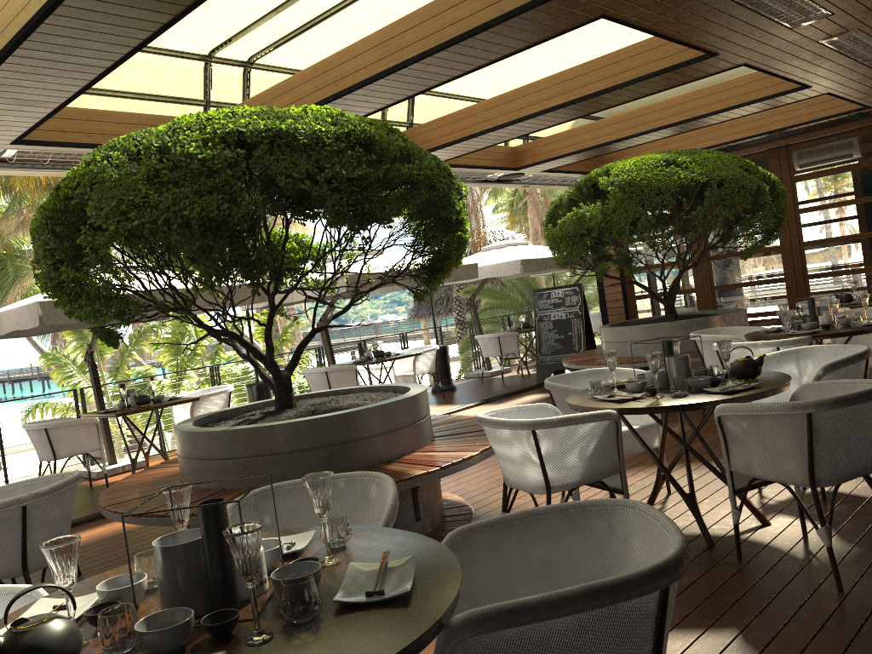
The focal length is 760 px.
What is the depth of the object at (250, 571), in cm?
152.8
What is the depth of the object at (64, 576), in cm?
163.4
